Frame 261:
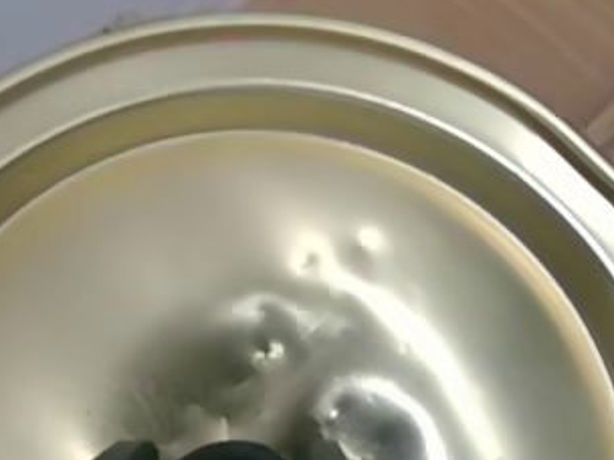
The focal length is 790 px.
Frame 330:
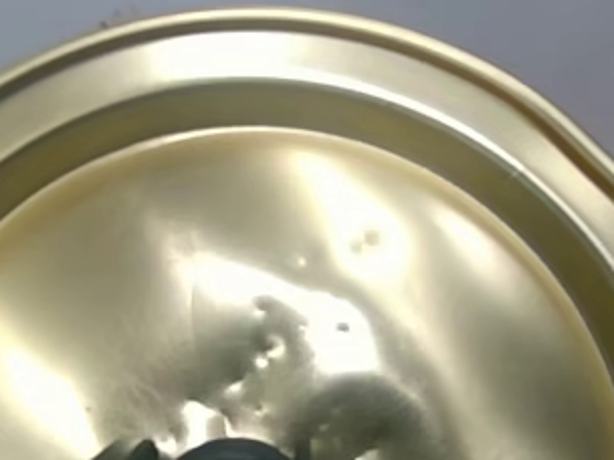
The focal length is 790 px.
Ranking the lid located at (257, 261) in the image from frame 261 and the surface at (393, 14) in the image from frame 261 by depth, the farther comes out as the surface at (393, 14) in the image from frame 261.
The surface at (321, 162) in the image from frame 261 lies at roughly 15 cm from the camera.
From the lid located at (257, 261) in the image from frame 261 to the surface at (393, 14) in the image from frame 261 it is 21 cm.
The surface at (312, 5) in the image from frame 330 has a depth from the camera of 36 cm.
